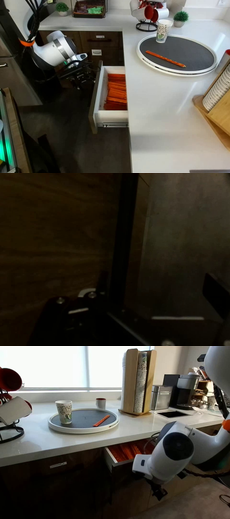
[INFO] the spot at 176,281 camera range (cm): 83.4
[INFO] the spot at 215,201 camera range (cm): 74.4
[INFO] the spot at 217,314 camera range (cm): 76.8
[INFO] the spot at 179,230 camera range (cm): 81.1
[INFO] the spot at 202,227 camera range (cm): 77.2
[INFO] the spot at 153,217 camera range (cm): 85.6
